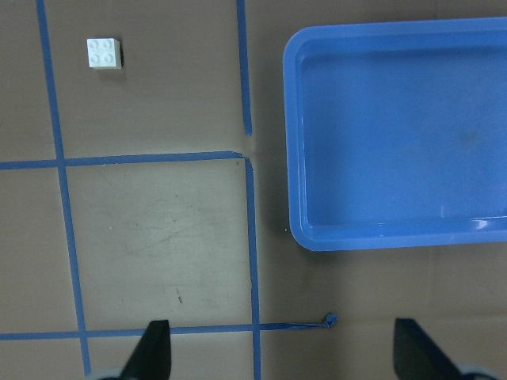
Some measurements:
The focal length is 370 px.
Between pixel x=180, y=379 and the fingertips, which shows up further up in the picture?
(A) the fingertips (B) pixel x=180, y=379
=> A
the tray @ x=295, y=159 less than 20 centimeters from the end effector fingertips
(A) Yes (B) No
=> B
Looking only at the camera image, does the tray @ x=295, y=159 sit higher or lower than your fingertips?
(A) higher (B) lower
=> A
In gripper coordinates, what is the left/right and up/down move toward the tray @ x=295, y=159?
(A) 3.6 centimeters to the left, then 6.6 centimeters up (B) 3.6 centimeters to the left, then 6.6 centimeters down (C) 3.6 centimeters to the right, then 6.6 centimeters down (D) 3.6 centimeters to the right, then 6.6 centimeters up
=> D
